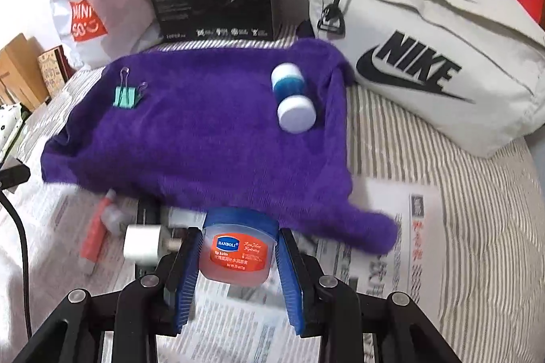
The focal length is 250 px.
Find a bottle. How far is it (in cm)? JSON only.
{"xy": [239, 238], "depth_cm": 10.7}
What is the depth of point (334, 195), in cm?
16.1
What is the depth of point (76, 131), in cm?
27.2
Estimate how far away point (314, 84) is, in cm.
26.5
